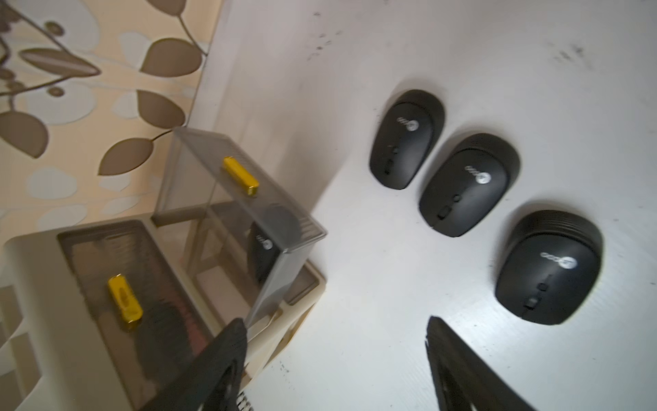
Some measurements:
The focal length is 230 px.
What depth does the camera see the surface at column 148, row 50 at? Reply in plain English.
The surface at column 148, row 50 has a depth from the camera of 0.39 m.
Depth check: is the surface at column 577, row 198 in front of the surface at column 144, row 111 from the camera's point of view?
Yes
Need depth of the surface at column 590, row 310 from the camera. Reply in plain English.
The photo places the surface at column 590, row 310 at a depth of 0.20 m.
How far would I have to move to get from the surface at column 144, row 111 to the surface at column 537, row 256 in a straight line? Reply in plain English.
The distance from the surface at column 144, row 111 to the surface at column 537, row 256 is 0.62 m.
Checking: how far is the surface at column 312, row 244 from the surface at column 577, row 198? Reply in plain English.
The actual distance between the surface at column 312, row 244 and the surface at column 577, row 198 is close to 0.23 m.
how far away is the surface at column 312, row 244 from the camera in this shot
Reply in plain English.
By my estimate, the surface at column 312, row 244 is 0.22 m from the camera.
